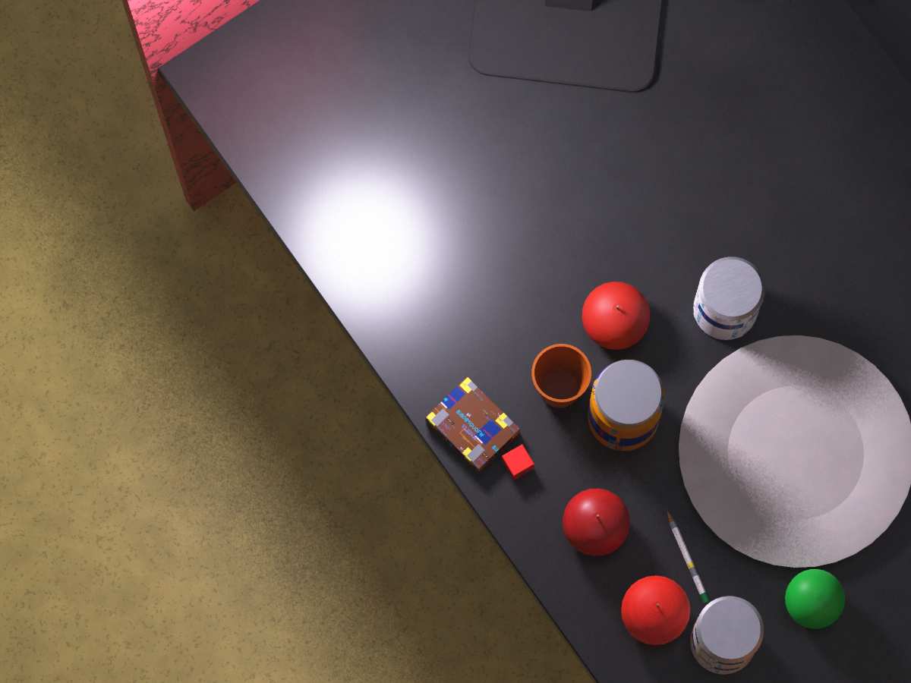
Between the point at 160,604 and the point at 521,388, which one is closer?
the point at 521,388

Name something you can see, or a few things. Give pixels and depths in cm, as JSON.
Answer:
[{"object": "cube", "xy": [518, 462], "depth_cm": 375.6}, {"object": "can", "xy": [729, 298], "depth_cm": 371.1}]

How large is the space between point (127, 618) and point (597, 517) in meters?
0.922

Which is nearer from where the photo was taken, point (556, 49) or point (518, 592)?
point (556, 49)

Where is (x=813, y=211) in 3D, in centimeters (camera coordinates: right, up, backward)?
(41.6, 15.1, -384.7)

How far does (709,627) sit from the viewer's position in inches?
142.94

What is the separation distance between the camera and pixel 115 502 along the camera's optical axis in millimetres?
4416

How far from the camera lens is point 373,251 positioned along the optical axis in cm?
383.8

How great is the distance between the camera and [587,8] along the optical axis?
12.737 ft

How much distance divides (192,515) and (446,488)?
34.0 cm

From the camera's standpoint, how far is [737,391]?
3791mm

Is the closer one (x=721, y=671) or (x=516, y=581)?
(x=721, y=671)

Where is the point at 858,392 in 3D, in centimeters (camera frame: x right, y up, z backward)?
(46.1, -5.9, -378.9)

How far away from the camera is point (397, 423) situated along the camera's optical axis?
443.8cm

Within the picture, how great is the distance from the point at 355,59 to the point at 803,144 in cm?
53.4

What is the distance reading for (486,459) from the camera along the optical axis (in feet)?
12.327

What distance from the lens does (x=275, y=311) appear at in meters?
4.473

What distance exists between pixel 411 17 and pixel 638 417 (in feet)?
1.916
